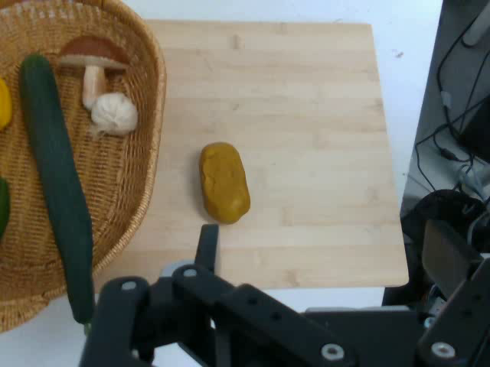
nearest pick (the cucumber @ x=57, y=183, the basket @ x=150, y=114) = cucumber
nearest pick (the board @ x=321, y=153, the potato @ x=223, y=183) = potato
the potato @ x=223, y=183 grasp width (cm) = 4.9
